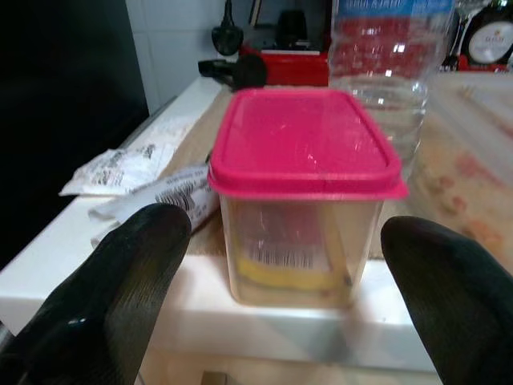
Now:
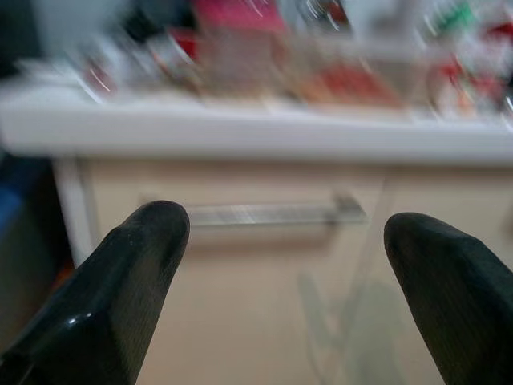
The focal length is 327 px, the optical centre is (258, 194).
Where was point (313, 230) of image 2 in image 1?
out of view
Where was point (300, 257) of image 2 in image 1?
out of view
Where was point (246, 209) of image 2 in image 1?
out of view
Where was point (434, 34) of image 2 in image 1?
out of view
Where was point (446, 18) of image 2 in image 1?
out of view
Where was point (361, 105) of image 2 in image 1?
out of view
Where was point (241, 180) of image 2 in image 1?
out of view
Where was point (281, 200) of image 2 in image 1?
out of view
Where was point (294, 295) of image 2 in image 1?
out of view
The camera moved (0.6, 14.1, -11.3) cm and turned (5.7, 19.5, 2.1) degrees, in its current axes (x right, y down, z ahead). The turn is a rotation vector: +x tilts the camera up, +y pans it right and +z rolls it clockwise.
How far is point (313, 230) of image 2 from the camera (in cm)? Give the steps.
Match in image 1: out of view, so can't triangulate
Depth ≈ 32.1 cm
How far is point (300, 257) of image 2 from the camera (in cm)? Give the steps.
Match in image 1: out of view, so can't triangulate
Depth ≈ 33.8 cm
